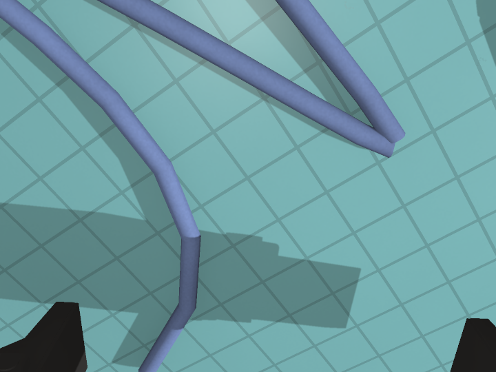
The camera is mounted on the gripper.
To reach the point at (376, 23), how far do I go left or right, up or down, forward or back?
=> 2.4 cm right, 8.6 cm up and 1.5 cm forward to get there.
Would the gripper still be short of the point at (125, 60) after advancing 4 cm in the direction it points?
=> nope
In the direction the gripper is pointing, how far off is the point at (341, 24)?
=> 1.5 cm more.
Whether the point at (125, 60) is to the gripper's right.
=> nope
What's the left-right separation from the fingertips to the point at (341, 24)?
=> 1.6 cm right, roughly.
